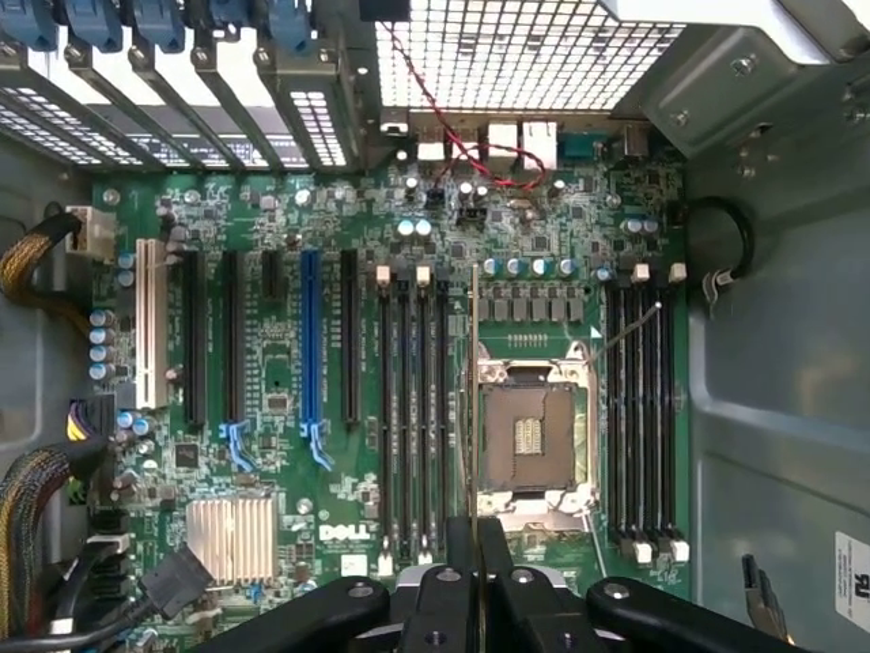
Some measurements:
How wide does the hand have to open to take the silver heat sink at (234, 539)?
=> 4.5 cm
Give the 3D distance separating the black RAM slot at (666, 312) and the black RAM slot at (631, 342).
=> 2.7 cm
